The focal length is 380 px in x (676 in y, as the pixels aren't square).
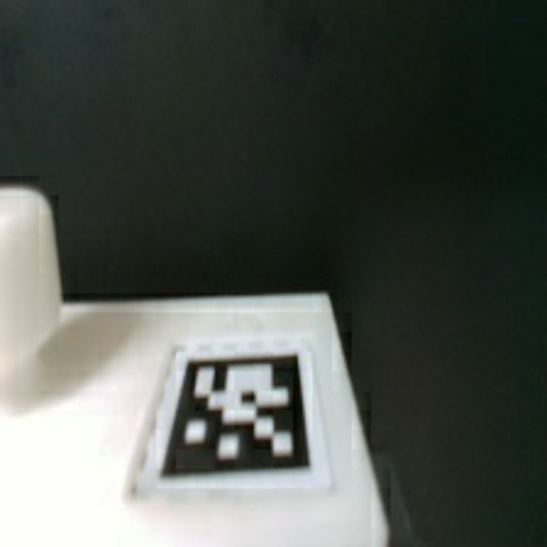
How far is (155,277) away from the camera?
9.7 cm

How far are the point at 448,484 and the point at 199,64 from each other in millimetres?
92

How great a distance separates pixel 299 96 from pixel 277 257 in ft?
0.075

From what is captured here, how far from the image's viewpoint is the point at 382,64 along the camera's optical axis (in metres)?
0.090

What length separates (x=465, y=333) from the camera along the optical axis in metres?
0.102

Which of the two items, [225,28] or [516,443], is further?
[516,443]

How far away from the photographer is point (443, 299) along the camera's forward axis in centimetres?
10.0

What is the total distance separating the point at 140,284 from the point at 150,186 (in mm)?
14

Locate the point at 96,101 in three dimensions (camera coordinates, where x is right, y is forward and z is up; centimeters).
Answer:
(-4.2, 8.9, 2.2)

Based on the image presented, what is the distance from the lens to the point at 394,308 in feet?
0.328

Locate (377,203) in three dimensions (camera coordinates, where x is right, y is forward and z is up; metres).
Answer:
(0.025, 0.095, 0.009)

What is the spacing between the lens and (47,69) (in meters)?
0.088

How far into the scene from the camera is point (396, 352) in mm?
102

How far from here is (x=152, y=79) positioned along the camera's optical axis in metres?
0.089

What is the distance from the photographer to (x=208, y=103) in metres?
0.090

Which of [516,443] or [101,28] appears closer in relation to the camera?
[101,28]

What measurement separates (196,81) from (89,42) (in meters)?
0.024

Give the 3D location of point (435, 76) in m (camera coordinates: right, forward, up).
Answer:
(0.037, 0.091, 0.025)

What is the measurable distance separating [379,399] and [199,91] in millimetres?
65
